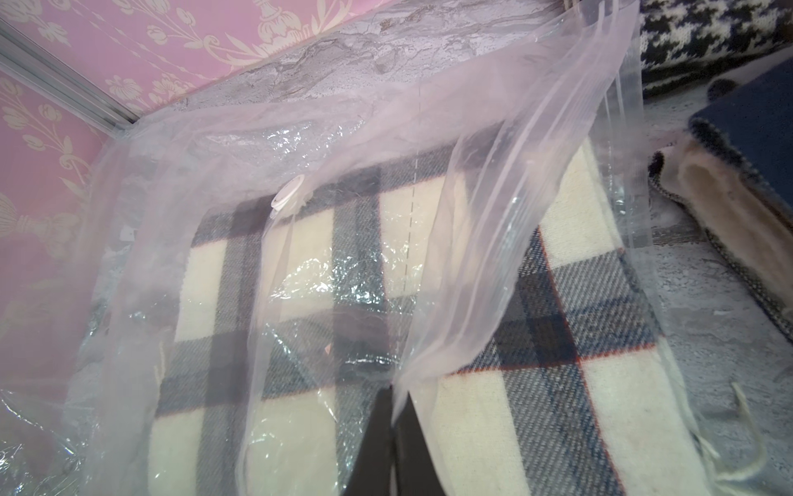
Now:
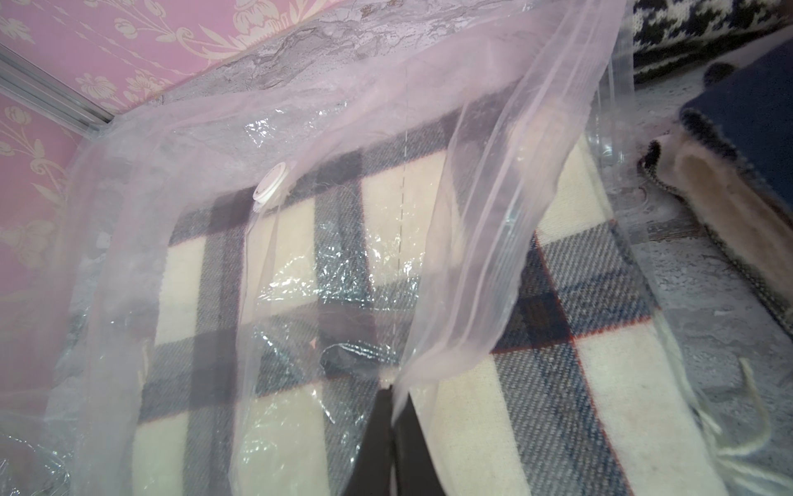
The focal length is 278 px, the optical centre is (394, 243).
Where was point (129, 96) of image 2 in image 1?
[154, 97]
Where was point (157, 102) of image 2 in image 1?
[181, 105]
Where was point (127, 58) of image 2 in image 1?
[155, 63]
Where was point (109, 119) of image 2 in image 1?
[134, 119]
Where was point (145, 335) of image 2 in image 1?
[165, 325]
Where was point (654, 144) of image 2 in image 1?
[658, 155]
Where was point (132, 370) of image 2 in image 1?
[153, 358]
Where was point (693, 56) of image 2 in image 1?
[694, 75]
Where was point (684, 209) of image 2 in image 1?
[686, 215]
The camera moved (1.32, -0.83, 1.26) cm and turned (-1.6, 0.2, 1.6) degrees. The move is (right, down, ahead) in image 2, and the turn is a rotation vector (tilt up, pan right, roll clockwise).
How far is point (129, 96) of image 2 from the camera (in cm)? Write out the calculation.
In image 1: (154, 97)
Lens distortion: small, but non-square pixels can throw off triangulation
Depth ≈ 44.6 cm
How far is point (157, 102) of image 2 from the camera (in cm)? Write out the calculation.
In image 1: (181, 105)
Lens distortion: small, but non-square pixels can throw off triangulation
Depth ≈ 41.1 cm
